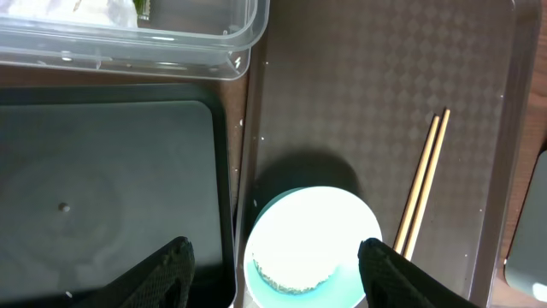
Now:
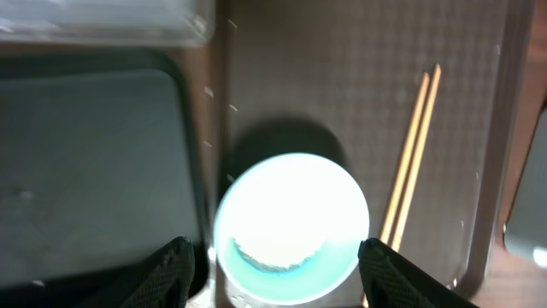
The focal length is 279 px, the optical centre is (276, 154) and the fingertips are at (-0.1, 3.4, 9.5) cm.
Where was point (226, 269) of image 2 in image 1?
[250, 289]
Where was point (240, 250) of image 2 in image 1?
[261, 272]
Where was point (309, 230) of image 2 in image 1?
[325, 255]
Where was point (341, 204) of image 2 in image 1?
[357, 232]
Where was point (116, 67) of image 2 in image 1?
[161, 96]
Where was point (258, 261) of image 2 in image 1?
[276, 282]
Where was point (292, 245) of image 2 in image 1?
[310, 269]
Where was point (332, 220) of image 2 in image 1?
[346, 246]
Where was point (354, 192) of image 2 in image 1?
[368, 219]
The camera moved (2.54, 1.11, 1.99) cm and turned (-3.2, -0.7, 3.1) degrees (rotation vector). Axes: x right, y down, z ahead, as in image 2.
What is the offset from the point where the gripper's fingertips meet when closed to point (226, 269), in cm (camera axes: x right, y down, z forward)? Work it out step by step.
Match in image 1: (250, 289)
Lens distortion: small
Without the rotation = (250, 289) rotated by (3.2, 0.7, -3.1) degrees = (261, 271)
Parallax in x = 261 - 226 = 35 px
Pixels from centre = 261 - 276 = -15 px
Depth = (focal length * move right - pixels from centre * move ahead) / parallax = (279 * 2.54 - (-15) * 1.99) / 35 = (708.66 - (-29.85)) / 35 = 738.51 / 35 = 21.1 cm
Right of the camera = (x - centre x) * depth / focal length = (226 - 276) * 21.1 / 279 = -3.8 cm
Down from the camera = (y - centre y) * depth / focal length = (269 - 154) * 21.1 / 279 = 8.7 cm
Offset = (right, down, depth) - fingertips = (-3.8, 8.7, 21.1) - (-0.1, 3.4, 9.5) = (-3.7, 5.3, 11.6) cm
Would closing now pinch that exact spot? no
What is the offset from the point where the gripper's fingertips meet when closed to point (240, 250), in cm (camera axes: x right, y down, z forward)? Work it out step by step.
Match in image 1: (261, 272)
Lens distortion: small
Without the rotation = (261, 272) rotated by (3.2, 0.7, -3.1) degrees = (271, 255)
Parallax in x = 271 - 240 = 31 px
Pixels from centre = 271 - 276 = -5 px
Depth = (focal length * move right - pixels from centre * move ahead) / parallax = (279 * 2.54 - (-5) * 1.99) / 31 = (708.66 - (-9.95)) / 31 = 718.61 / 31 = 23.2 cm
Right of the camera = (x - centre x) * depth / focal length = (240 - 276) * 23.2 / 279 = -3.0 cm
Down from the camera = (y - centre y) * depth / focal length = (250 - 154) * 23.2 / 279 = 8.0 cm
Offset = (right, down, depth) - fingertips = (-3.0, 8.0, 23.2) - (-0.1, 3.4, 9.5) = (-2.9, 4.6, 13.7) cm
Would closing now pinch that exact spot? no
